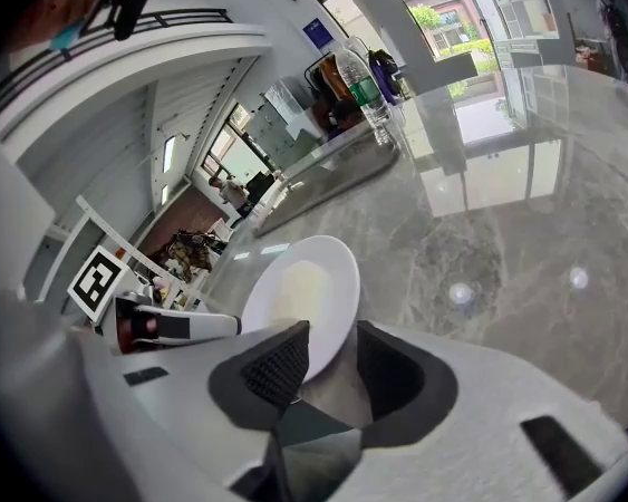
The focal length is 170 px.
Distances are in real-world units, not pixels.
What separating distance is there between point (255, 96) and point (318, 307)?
4055 mm

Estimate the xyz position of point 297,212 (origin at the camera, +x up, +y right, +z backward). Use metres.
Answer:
(0.070, -0.031, -0.303)

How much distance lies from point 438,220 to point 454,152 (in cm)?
11.1

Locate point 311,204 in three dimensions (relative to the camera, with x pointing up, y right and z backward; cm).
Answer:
(7.9, -0.4, -27.9)

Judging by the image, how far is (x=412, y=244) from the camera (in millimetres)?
119

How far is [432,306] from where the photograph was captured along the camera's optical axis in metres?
0.086

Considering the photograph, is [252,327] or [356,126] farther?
[356,126]

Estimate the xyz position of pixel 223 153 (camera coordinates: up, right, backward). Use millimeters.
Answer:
(2740, -2661, -4122)

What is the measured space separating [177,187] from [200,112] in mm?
2859

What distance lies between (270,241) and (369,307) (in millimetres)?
240

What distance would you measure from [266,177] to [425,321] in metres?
2.608

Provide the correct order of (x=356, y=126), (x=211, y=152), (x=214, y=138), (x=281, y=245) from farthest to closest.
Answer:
(x=211, y=152), (x=214, y=138), (x=356, y=126), (x=281, y=245)

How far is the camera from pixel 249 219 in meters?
0.573

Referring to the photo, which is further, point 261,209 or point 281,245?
point 261,209

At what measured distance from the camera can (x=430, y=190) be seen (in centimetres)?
13.5

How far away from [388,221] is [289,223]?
195 millimetres

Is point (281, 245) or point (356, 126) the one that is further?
point (356, 126)

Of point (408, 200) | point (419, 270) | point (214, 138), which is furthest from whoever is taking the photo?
point (214, 138)

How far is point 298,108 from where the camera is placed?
2.221 m

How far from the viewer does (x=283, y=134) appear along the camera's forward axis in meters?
2.691

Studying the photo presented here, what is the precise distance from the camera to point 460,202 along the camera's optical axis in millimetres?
106

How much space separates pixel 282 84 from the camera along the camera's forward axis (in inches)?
76.68

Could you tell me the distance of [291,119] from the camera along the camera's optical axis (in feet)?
7.926
